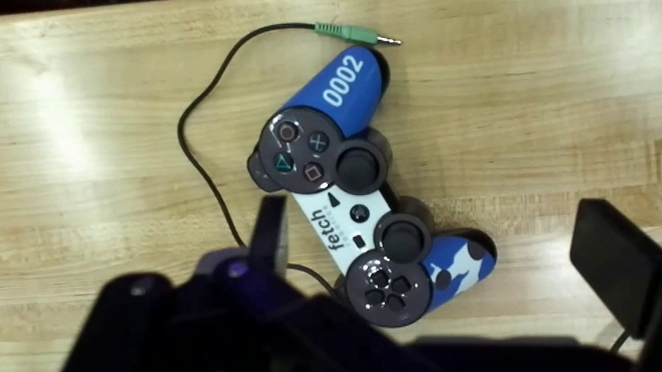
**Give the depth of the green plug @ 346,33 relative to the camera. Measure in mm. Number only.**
293

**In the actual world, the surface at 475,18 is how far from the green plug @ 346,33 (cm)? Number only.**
7.4

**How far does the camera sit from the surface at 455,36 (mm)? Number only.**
297

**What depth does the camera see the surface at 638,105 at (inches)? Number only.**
11.8

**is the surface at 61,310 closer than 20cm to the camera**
no

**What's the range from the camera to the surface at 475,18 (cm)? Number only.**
29.4

